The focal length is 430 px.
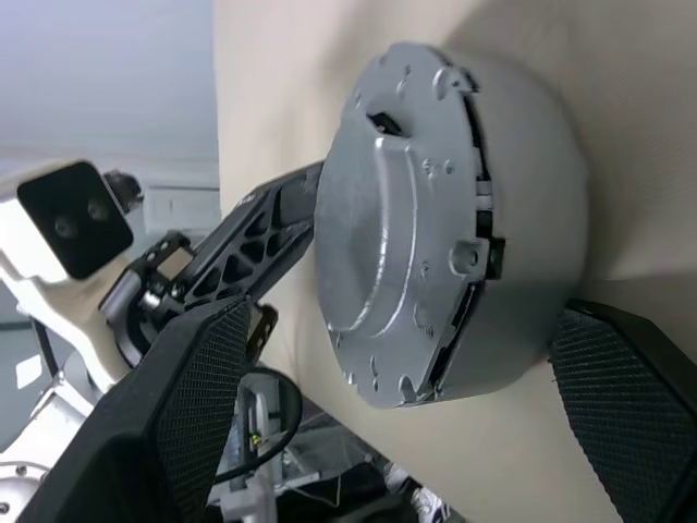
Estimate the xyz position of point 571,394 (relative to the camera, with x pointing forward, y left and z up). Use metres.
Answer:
(0.082, -0.044, -0.026)

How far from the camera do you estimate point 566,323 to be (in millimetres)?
82

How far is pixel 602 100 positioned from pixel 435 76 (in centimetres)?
3.9

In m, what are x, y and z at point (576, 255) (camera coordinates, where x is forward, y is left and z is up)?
(0.084, -0.046, 0.001)

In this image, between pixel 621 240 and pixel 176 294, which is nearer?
pixel 621 240

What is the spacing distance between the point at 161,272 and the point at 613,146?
0.465 feet

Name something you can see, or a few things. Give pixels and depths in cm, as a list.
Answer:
- housing (524, 217): 7.5 cm

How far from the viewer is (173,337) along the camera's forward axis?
72 mm

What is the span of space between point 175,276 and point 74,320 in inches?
1.50

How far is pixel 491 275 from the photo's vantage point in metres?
0.076

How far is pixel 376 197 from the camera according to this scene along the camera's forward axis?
0.087 meters

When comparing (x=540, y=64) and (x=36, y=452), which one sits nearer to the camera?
(x=540, y=64)

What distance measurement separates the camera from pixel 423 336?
8.4 cm

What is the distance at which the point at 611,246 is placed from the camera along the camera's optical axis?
3.59 inches

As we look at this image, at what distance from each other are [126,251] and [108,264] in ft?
0.036

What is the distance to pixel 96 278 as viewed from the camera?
0.160m

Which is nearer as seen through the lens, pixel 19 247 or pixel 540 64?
pixel 540 64

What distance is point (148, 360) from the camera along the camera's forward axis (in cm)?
6.8
